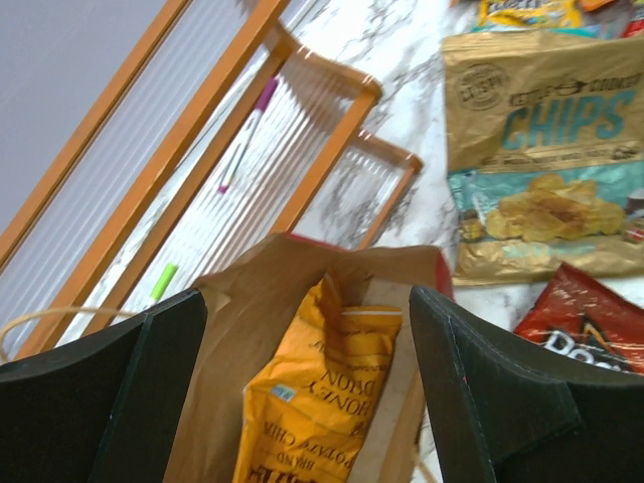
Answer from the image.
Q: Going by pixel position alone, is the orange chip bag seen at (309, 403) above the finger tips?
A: No.
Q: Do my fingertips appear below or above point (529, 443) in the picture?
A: Above.
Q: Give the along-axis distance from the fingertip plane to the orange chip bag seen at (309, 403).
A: Around 5.9 centimeters.
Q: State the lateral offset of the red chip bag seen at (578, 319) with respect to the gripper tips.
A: Right by 27.7 centimeters.
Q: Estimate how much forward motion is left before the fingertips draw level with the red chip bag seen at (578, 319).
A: Around 12.3 centimeters.
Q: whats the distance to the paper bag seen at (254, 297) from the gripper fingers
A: Around 19.8 centimeters.
